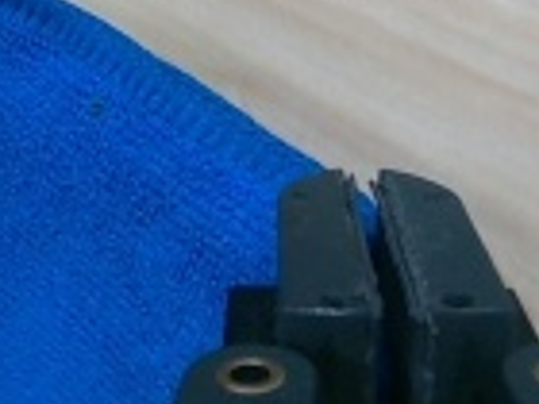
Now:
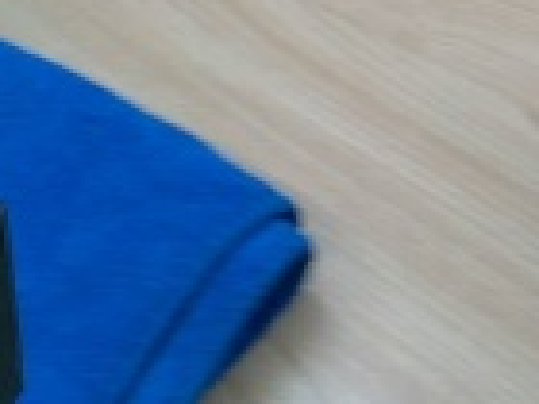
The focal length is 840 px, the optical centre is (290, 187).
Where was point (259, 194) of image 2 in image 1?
out of view
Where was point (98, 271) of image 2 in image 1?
out of view
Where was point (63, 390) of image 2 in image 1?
out of view
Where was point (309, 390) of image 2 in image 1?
out of view
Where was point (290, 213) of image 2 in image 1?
out of view
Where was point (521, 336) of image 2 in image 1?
out of view
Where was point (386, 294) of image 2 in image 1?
out of view
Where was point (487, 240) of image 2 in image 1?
out of view
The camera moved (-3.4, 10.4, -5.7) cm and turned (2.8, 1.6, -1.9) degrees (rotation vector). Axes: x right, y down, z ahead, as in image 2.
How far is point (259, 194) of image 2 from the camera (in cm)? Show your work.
Same point in image 1: out of view, so can't triangulate
Estimated depth ≈ 18.6 cm
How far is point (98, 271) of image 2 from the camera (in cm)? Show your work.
Same point in image 1: out of view, so can't triangulate
Estimated depth ≈ 18.0 cm
